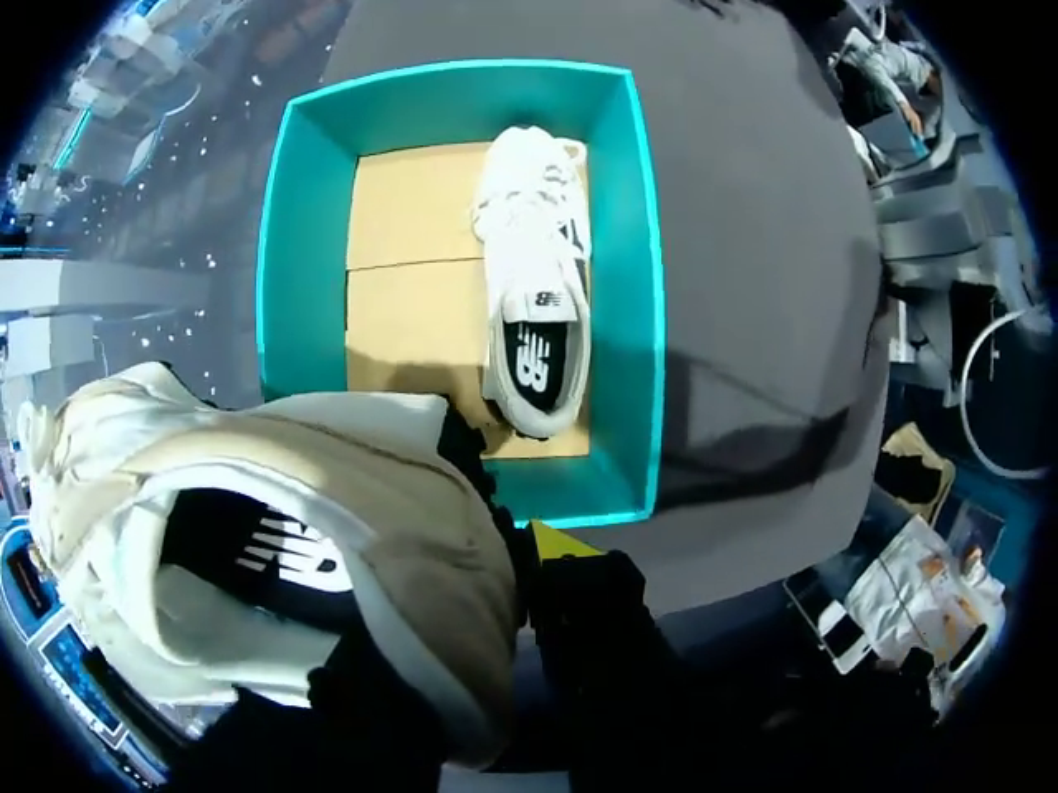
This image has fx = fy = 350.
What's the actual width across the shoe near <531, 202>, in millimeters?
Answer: 72 millimetres
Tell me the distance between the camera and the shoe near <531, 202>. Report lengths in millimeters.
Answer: 249 millimetres
